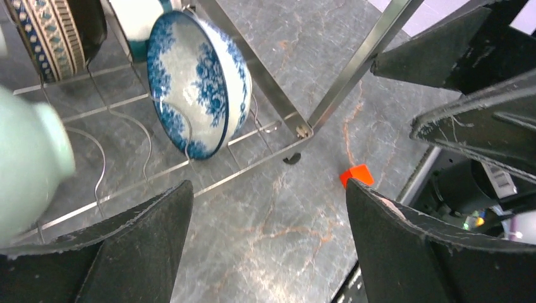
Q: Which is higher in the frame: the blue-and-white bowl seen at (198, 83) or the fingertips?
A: the blue-and-white bowl seen at (198, 83)
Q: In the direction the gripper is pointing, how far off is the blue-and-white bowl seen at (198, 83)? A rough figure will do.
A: 12 cm
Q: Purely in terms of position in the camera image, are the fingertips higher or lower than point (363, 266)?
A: higher
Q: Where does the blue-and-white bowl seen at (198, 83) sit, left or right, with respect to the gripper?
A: left
